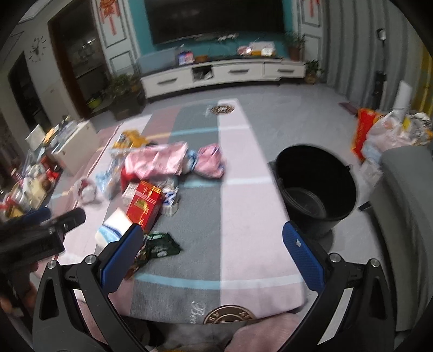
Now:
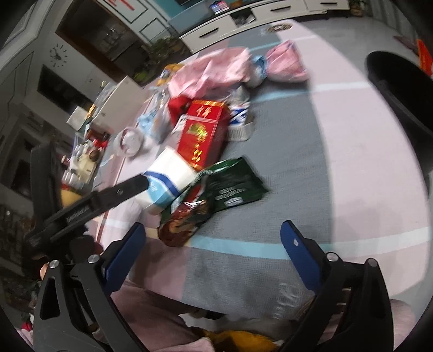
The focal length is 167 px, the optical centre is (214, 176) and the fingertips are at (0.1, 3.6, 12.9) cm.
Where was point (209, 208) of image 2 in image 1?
[147, 256]
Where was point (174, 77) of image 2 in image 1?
[130, 155]
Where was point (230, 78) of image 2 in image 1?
[168, 170]
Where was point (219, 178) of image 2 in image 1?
[154, 241]
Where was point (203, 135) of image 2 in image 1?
[145, 209]
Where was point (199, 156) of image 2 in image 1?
[142, 222]
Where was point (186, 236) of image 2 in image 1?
[131, 272]
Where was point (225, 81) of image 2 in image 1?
[165, 172]
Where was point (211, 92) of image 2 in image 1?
[154, 177]
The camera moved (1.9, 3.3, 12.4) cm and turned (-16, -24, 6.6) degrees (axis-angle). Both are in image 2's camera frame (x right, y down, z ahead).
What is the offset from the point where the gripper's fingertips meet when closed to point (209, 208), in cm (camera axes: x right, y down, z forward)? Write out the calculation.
Same point in image 1: (147, 256)
Lens distortion: too large to triangulate
Depth by eye ≈ 18.2 cm
Right of the camera = (x - centre x) * depth / focal length = (209 - 214) * 18.2 / 167 = -0.5 cm
Down from the camera = (y - centre y) * depth / focal length = (208 - 176) * 18.2 / 167 = 3.5 cm
Offset = (right, down, depth) - fingertips = (-0.5, 3.5, 18.2) - (0.1, 3.6, 12.9) = (-0.6, -0.1, 5.3) cm
Between the fingers? no
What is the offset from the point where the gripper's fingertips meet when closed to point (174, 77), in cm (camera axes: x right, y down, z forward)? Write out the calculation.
Same point in image 1: (130, 155)
Lens distortion: too large to triangulate
Depth by eye ≈ 23.9 cm
Right of the camera ≈ -6.8 cm
Down from the camera ≈ -16.6 cm
Offset = (right, down, depth) - fingertips = (-6.8, -16.6, 23.9) - (0.1, 3.6, 12.9) = (-6.9, -20.2, 11.0) cm
Between the fingers? no
